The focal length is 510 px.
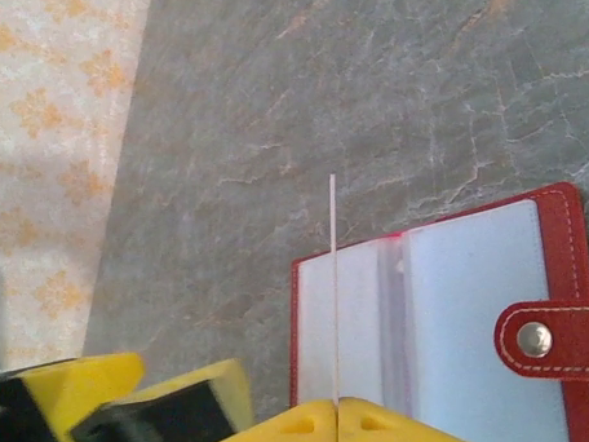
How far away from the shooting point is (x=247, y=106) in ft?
1.231

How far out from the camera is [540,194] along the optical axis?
16.4 cm

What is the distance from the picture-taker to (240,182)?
0.361 m

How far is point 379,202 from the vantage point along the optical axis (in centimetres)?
23.9

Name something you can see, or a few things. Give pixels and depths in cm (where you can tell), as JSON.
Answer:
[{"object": "credit cards", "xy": [335, 277]}, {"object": "card holder", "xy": [461, 340], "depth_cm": 17.9}]

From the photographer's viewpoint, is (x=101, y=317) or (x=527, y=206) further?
(x=101, y=317)

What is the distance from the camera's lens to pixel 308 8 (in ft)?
1.075

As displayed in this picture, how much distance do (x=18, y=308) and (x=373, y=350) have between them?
0.552 metres

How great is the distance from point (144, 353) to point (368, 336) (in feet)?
0.993

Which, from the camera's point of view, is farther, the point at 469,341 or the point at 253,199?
the point at 253,199

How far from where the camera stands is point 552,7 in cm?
17.9

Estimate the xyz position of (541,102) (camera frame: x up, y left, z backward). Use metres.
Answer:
(0.043, -0.089, -0.176)

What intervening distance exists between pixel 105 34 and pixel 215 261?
43.8 centimetres

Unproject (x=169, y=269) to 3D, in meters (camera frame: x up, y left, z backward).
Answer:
(-0.042, 0.107, -0.445)

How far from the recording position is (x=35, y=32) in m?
0.626

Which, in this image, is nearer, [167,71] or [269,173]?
[269,173]

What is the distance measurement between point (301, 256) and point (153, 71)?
401 millimetres

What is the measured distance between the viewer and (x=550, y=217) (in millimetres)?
157
